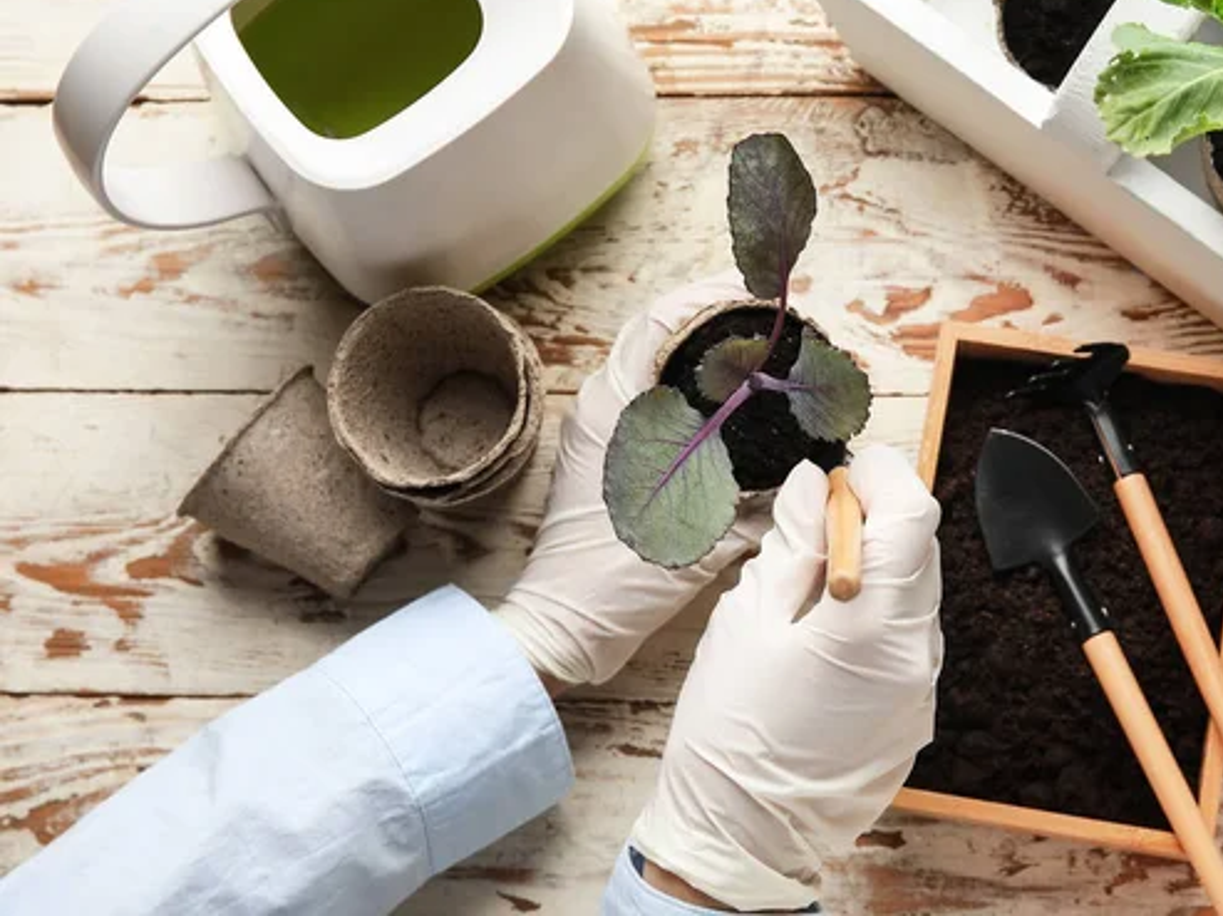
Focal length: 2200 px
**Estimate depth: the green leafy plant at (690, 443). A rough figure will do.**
roughly 0.74 m

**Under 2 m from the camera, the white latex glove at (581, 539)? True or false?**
true

